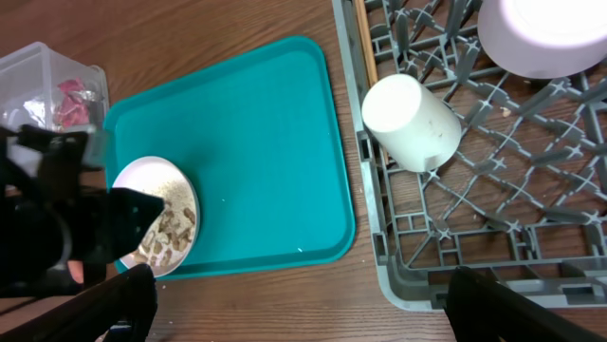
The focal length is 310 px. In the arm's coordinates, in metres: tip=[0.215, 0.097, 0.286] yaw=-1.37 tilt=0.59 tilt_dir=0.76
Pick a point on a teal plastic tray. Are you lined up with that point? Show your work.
Teal plastic tray: at (239, 122)
Going straight down, the gripper lands at: (373, 221)
Offset right in the picture ≈ -0.204 m
Offset up in the picture ≈ 0.126 m
Picture right, in the arm's axes = (cos(yaw), sin(yaw)) = (cos(-1.37), sin(-1.37)) = (0.199, -0.980)
Picture up, in the arm's axes = (-sin(yaw), cos(yaw)) = (0.980, 0.199)
Move = offset right * picture right + offset up * picture up = -0.204 * (0.199, -0.980) + 0.126 * (0.980, 0.199) = (0.083, 0.225) m
Goal = tip + move = (0.215, 0.097) + (0.083, 0.225) = (0.298, 0.322) m
Distance to move = sqrt(0.083^2 + 0.225^2) = 0.240 m
Lined up (within 0.02 m)? 0.240 >= 0.02, so no
